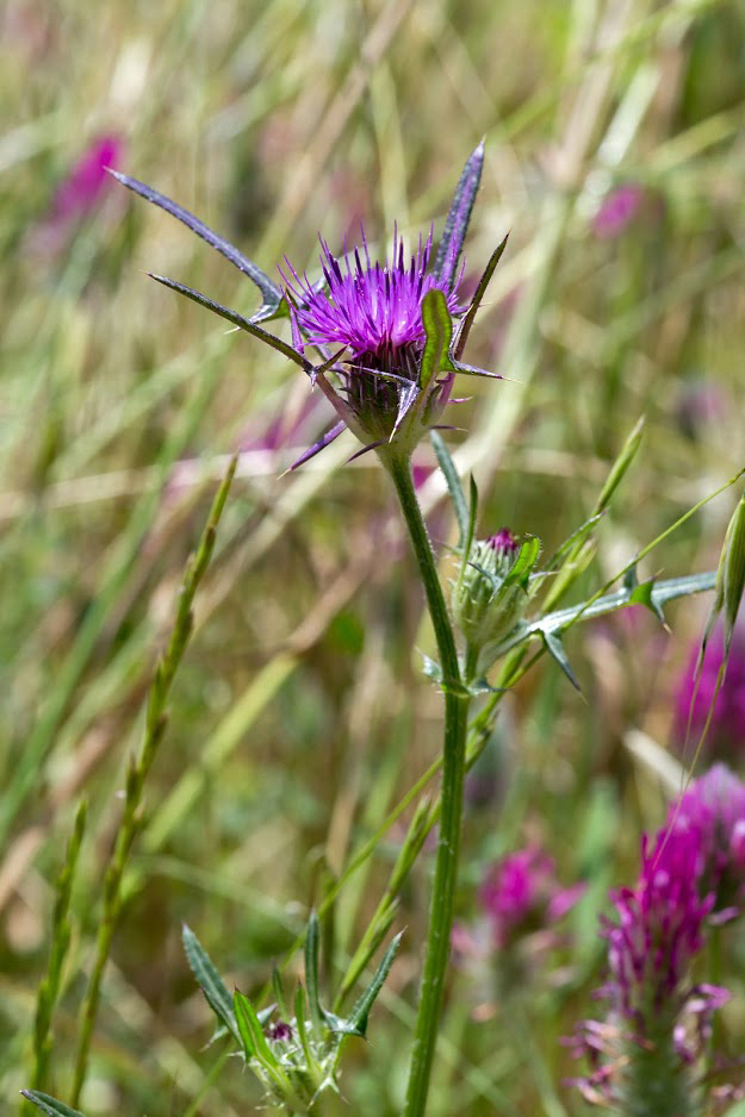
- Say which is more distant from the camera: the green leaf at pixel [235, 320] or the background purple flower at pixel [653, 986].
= background purple flower
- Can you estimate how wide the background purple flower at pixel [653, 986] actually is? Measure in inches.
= 0.9
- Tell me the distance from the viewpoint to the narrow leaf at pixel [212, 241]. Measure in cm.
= 27.7
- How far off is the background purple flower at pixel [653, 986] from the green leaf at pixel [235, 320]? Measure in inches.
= 6.1
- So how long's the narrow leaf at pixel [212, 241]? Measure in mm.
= 32
